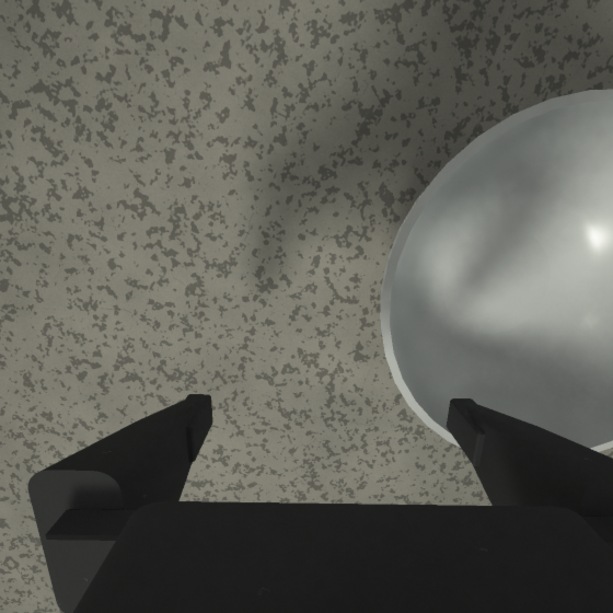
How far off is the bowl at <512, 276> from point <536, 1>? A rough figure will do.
approx. 11 centimetres
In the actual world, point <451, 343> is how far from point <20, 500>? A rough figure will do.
approx. 25 centimetres
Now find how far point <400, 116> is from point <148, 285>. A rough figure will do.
approx. 13 centimetres
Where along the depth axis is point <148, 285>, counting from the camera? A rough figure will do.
approx. 15 centimetres
